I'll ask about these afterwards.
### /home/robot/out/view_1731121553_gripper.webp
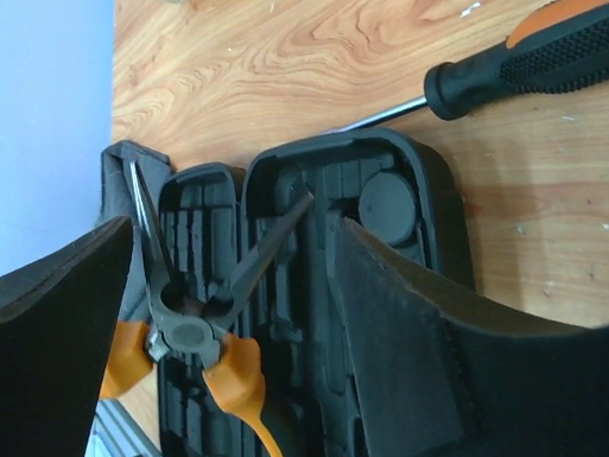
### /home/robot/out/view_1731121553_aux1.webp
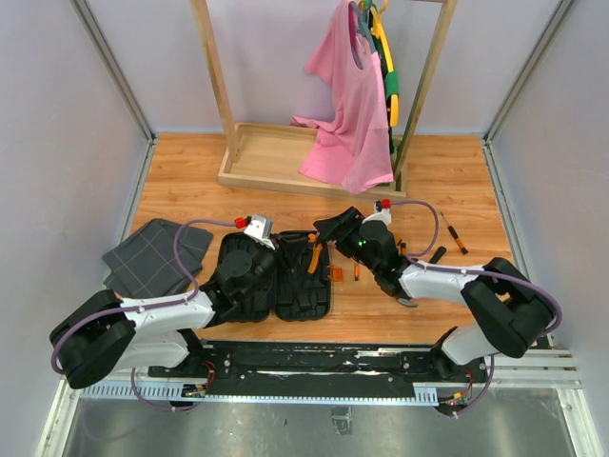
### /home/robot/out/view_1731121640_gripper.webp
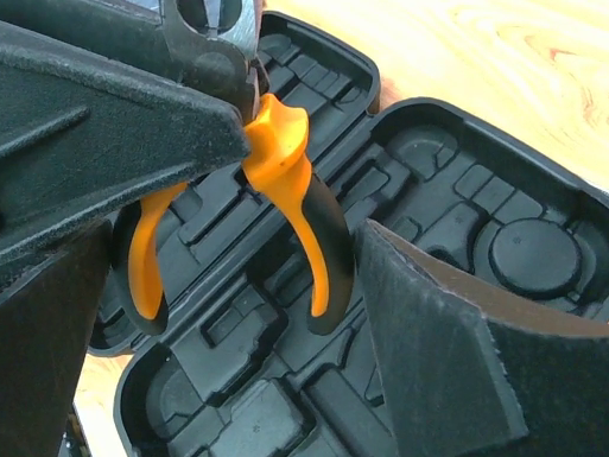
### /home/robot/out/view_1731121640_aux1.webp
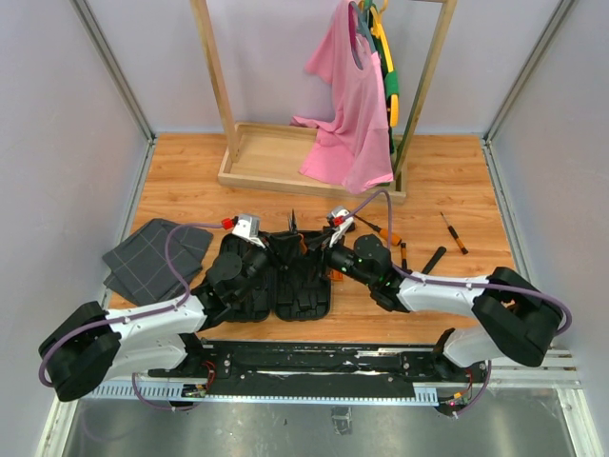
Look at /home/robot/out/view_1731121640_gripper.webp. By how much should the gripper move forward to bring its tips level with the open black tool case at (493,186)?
72 millimeters
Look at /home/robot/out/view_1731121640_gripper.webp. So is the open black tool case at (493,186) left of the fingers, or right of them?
right
